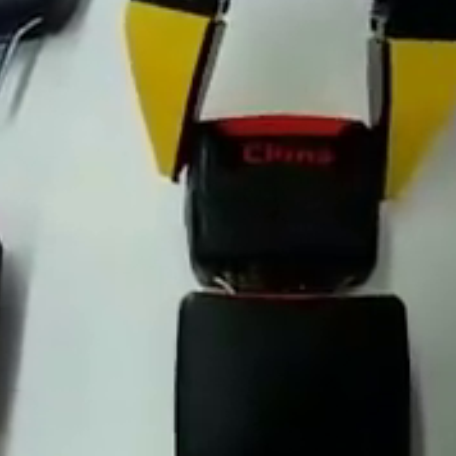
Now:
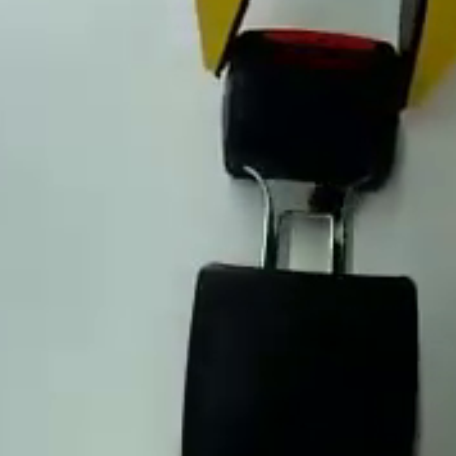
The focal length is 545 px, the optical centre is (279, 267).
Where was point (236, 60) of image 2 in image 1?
moved
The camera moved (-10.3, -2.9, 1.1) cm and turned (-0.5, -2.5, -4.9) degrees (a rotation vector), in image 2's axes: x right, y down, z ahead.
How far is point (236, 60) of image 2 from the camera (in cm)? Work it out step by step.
Match in image 1: it moved, so can't triangulate
Depth by eye ≈ 14.6 cm
